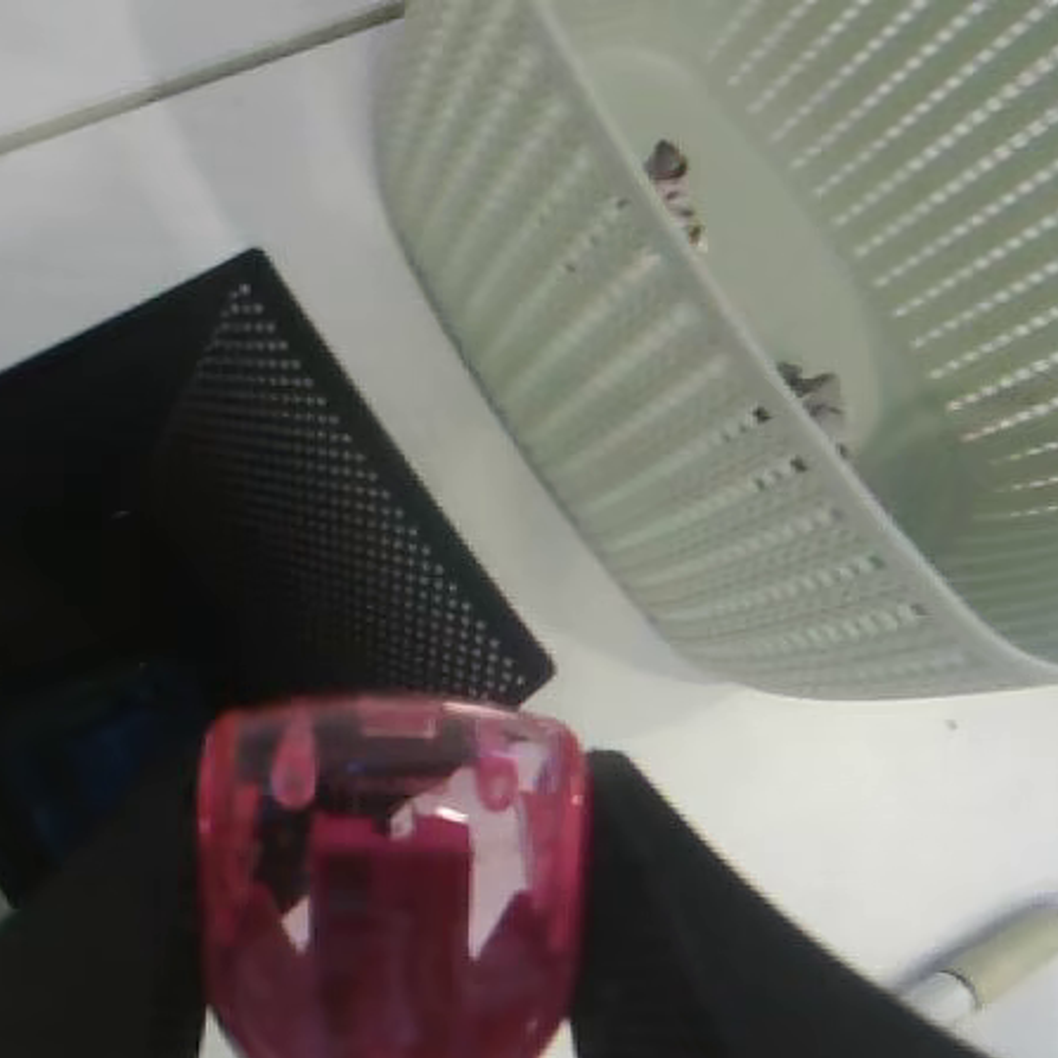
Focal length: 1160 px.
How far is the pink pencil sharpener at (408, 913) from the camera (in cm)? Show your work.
Actual size ≈ 3.3 cm
Edge pixels: (204, 913), (578, 913)
Apparent size = 578 - 204 = 374 px
Depth = focal length · actual size / apparent size = 1160 · 3.3 / 374 = 10.2 cm
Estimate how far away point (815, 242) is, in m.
0.35
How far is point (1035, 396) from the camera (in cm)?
31.8
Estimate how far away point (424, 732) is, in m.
0.10
